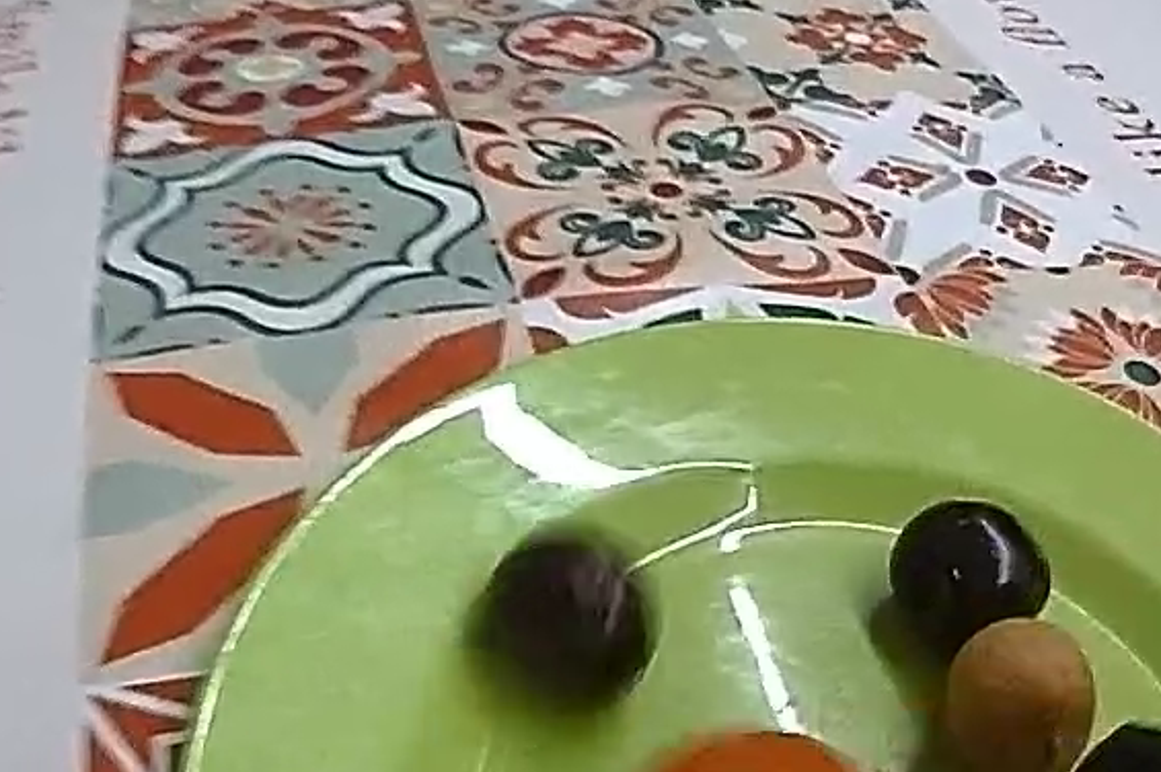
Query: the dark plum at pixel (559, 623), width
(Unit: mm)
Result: To grasp the dark plum at pixel (559, 623), the gripper must open about 30 mm.
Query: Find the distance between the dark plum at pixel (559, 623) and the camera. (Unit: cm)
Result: The z-distance from the camera to the dark plum at pixel (559, 623) is 20.1 cm.
